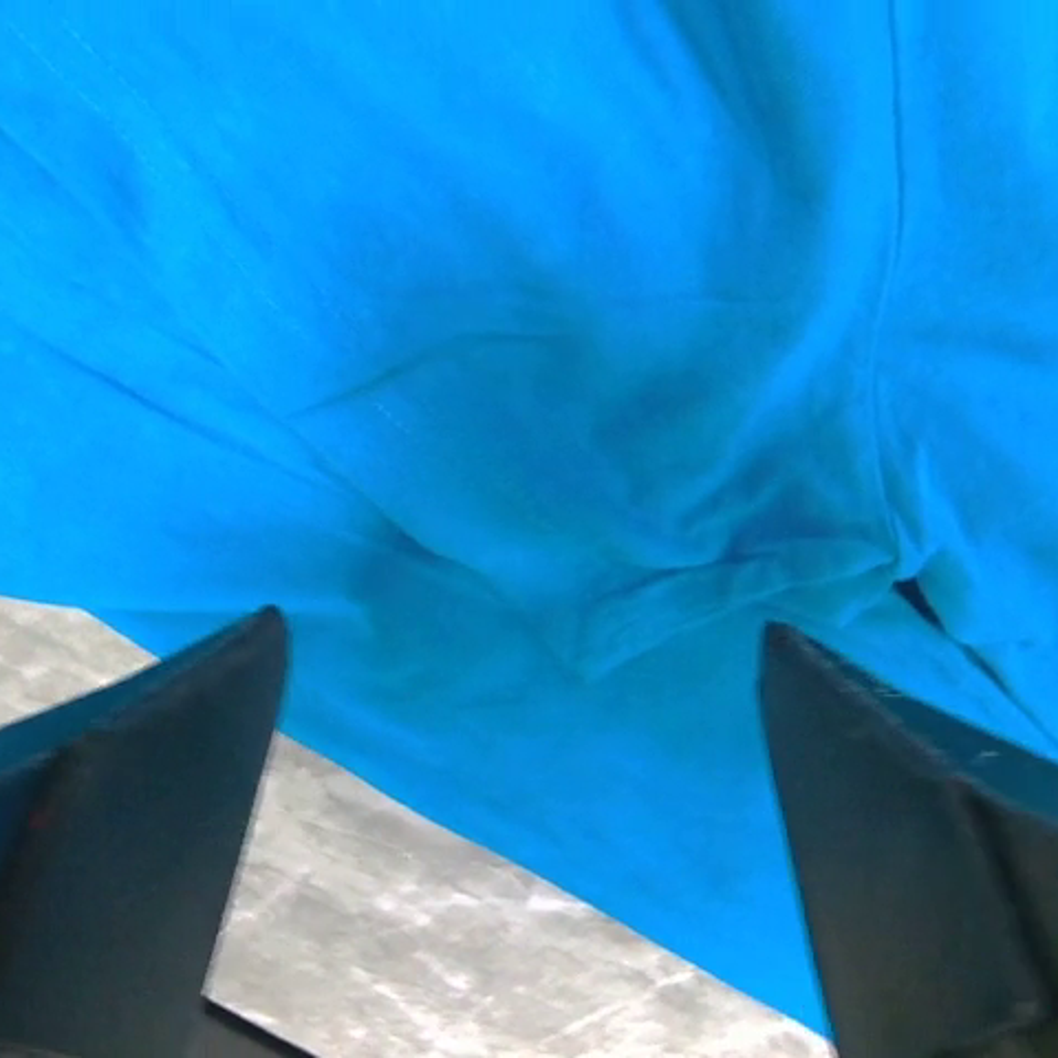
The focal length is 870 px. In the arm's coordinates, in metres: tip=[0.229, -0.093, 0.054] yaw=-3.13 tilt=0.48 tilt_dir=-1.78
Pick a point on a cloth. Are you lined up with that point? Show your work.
Cloth: pixel (549, 347)
Spot straight below the gripper: (507, 538)
Gap right in the picture ~ 0.009 m
Gap up in the picture ~ 0.041 m
Picture right, in the arm's axes = (cos(yaw), sin(yaw)) = (cos(-3.13), sin(-3.13)) = (-1.000, -0.012)
Picture up, in the arm's axes = (-sin(yaw), cos(yaw)) = (0.012, -1.000)
Move = gap right * picture right + gap up * picture up = 0.009 * (-1.000, -0.012) + 0.041 * (0.012, -1.000) = (-0.009, -0.041) m
Target = tip + move = (0.229, -0.093) + (-0.009, -0.041) = (0.220, -0.134) m
Distance to move = sqrt((-0.009)**2 + (-0.041)**2) = 0.042 m
Lined up (within 0.02 m)? 0.042 >= 0.02, so no
